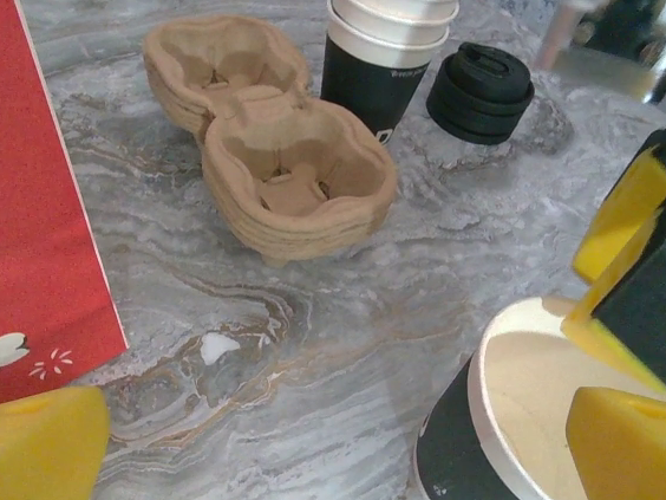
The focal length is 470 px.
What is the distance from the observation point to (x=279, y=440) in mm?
243

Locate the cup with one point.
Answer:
[502,428]

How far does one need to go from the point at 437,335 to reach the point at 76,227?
0.218 meters

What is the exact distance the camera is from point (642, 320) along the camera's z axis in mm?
142

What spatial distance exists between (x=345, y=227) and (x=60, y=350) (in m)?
0.152

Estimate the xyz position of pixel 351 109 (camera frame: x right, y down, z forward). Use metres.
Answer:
(0.014, -0.105, 0.345)

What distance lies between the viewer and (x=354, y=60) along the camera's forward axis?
1.020 feet

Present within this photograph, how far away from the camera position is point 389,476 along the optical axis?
0.243 metres

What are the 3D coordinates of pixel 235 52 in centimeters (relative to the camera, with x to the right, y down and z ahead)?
(-7.7, -15.6, 36.1)

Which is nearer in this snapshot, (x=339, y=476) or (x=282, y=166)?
(x=339, y=476)

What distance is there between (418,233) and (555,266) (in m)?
0.111

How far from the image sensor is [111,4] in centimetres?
45.4

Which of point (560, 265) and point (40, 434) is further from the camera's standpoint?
point (560, 265)

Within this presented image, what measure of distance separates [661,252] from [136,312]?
0.828 ft

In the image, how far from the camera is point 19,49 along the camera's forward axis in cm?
11.5

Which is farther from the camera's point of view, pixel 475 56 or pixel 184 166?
pixel 475 56

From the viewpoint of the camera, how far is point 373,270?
32.2cm

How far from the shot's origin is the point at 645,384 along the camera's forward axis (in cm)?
15.4
